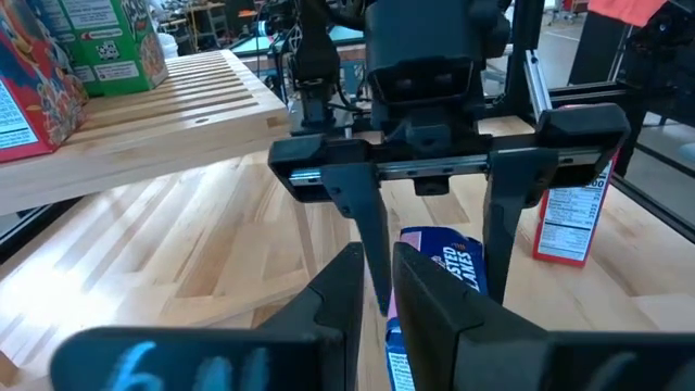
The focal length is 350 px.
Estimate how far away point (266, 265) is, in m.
0.355
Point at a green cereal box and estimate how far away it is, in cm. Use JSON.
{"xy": [114, 32], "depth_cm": 30.5}
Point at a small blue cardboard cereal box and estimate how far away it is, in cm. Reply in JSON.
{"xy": [452, 249], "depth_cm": 16.2}
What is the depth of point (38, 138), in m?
0.200
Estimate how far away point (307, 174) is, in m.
0.199
